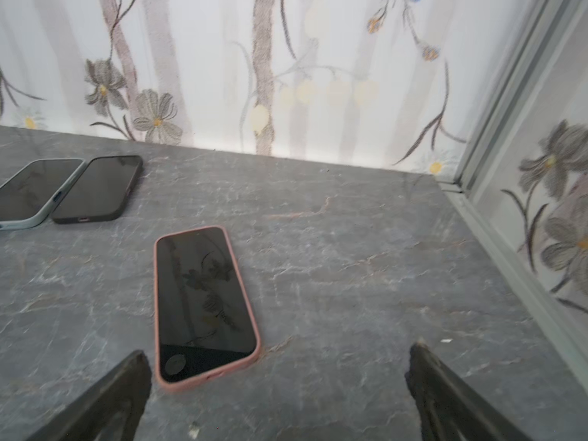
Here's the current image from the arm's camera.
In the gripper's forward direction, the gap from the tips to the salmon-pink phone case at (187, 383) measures 5.0 cm.
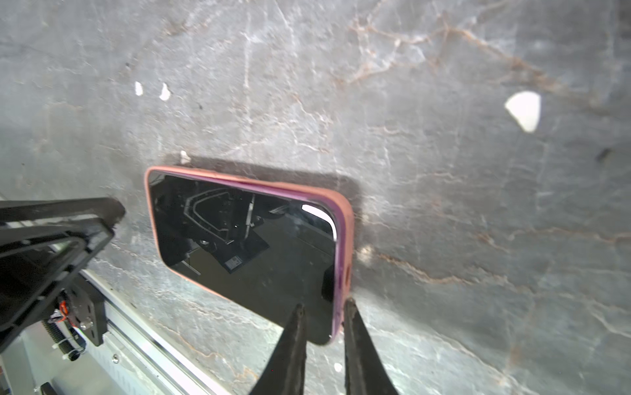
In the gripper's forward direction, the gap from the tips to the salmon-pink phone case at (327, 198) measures 2.6 cm.
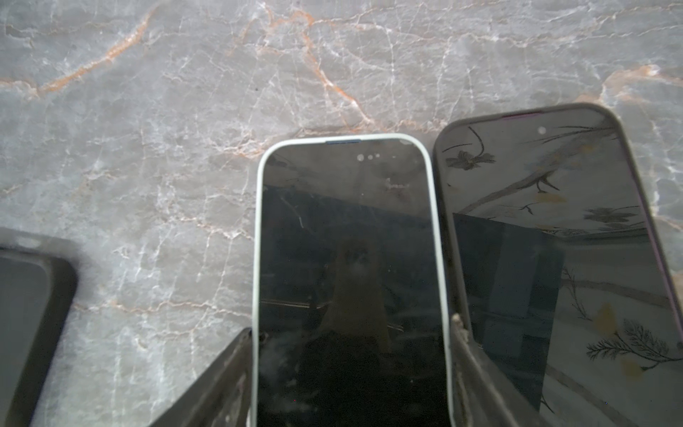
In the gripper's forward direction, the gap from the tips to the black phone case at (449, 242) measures 1.9 cm.
